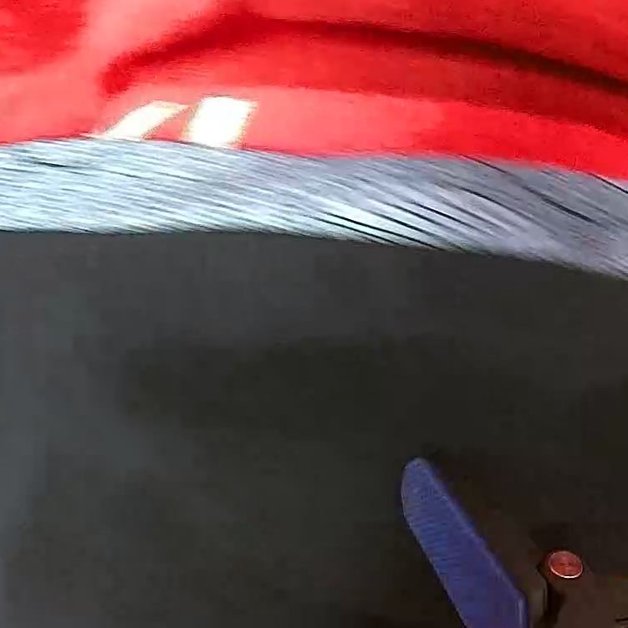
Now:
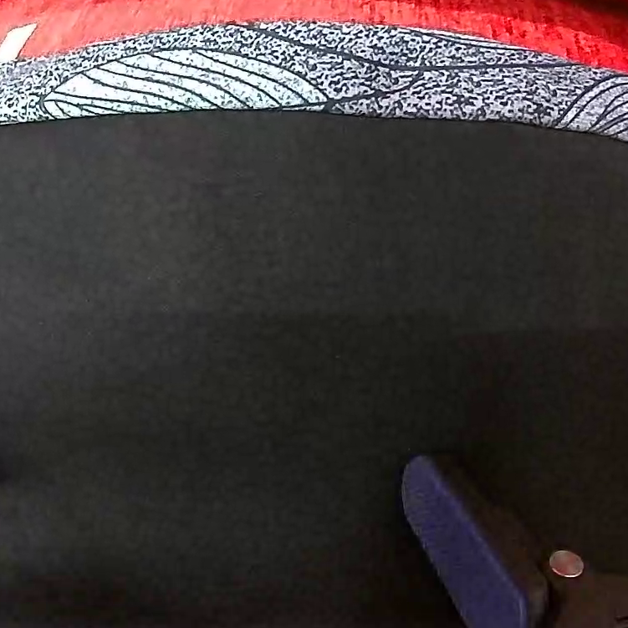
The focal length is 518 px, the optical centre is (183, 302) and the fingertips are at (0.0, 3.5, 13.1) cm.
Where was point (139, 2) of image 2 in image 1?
[363, 98]
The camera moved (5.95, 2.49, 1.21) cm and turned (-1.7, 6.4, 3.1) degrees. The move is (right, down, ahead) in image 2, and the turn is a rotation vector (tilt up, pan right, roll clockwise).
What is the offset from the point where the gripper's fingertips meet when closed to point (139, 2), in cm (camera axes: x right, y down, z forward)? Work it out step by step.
In image 1: (363, 98)
Lens distortion: too large to triangulate
Depth ≈ 16.6 cm
Right of the camera ≈ -1.6 cm
Down from the camera ≈ -10.9 cm
From the fingertips = (right, down, depth) - fingertips = (-1.6, -10.9, 16.6) - (0.0, 3.5, 13.1) = (-1.6, -14.4, 3.5) cm
Is that point where the fingertips would close? no
